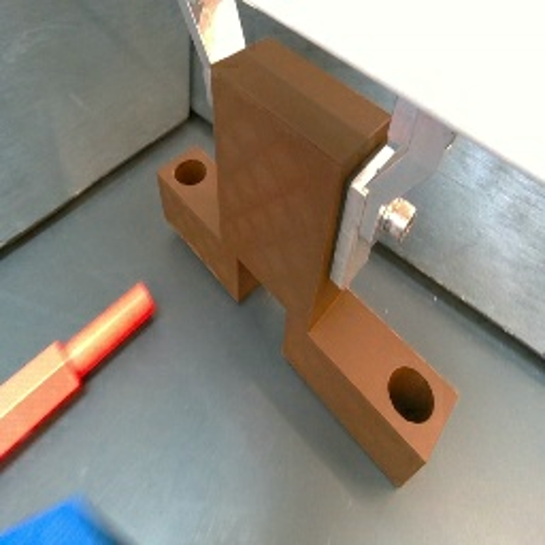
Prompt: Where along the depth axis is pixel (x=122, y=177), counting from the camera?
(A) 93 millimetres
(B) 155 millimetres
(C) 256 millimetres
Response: (C)

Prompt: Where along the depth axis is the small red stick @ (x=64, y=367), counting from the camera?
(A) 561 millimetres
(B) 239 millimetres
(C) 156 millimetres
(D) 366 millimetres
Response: (C)

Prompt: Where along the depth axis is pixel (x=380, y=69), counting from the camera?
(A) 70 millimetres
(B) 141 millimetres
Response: (A)

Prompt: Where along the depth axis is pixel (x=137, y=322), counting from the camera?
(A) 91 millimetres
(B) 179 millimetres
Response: (B)

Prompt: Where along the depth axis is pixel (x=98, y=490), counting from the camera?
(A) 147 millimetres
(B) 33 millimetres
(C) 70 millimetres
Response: (A)

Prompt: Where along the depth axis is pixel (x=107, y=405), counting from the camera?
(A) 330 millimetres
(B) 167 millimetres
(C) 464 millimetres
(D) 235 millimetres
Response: (B)

